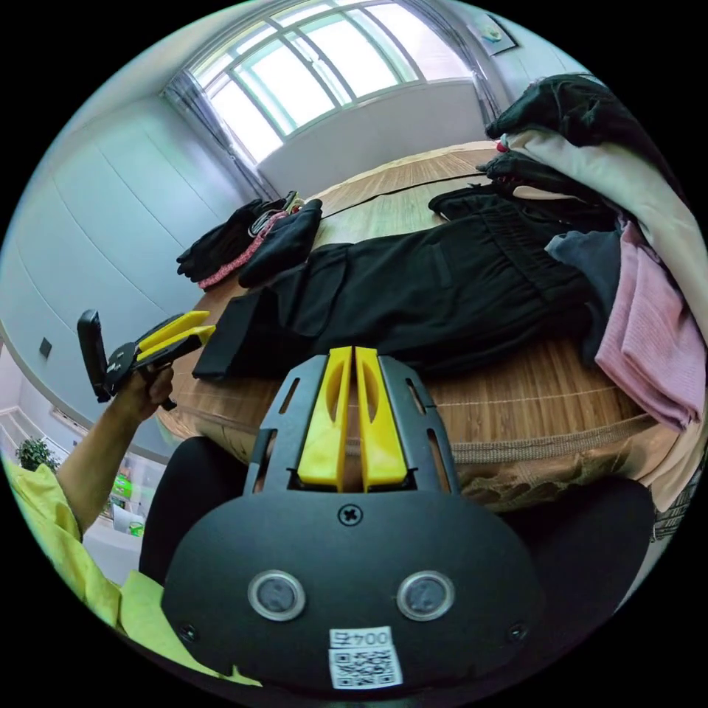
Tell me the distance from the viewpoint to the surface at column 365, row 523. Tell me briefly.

The depth of the surface at column 365, row 523 is 42 mm.

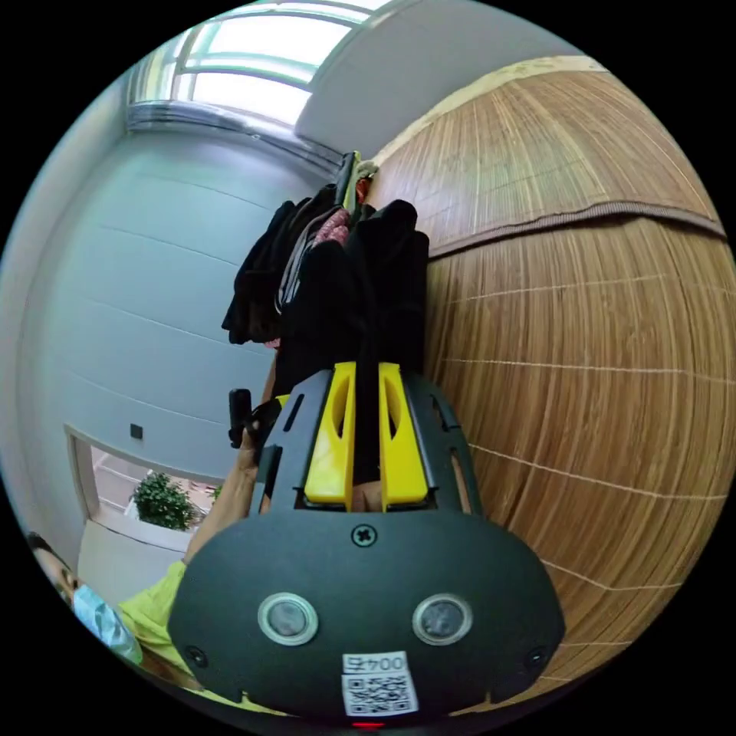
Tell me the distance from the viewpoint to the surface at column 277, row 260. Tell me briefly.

The depth of the surface at column 277, row 260 is 420 mm.

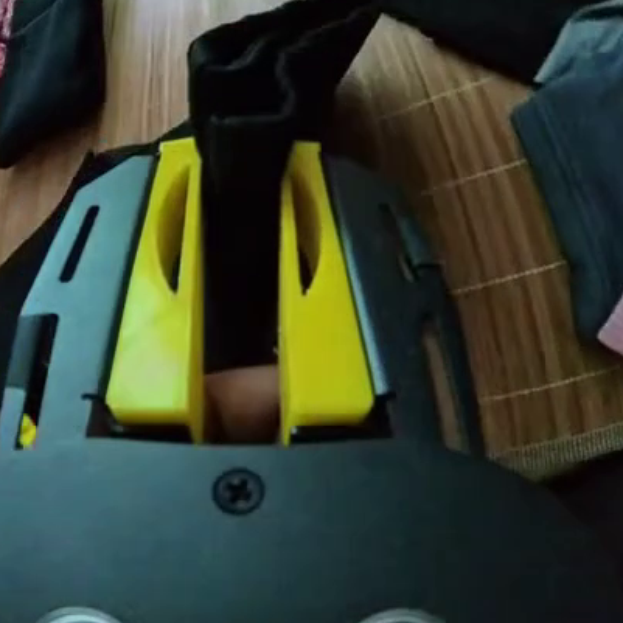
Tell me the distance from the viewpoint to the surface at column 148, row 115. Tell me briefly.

The depth of the surface at column 148, row 115 is 439 mm.

